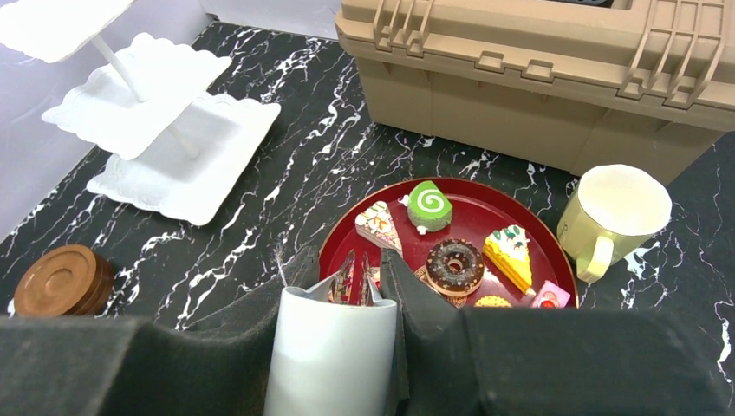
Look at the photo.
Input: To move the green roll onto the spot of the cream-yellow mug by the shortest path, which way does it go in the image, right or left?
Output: right
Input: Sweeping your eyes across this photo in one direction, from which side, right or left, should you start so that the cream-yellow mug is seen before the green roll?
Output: right
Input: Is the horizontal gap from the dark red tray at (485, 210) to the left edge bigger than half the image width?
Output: yes
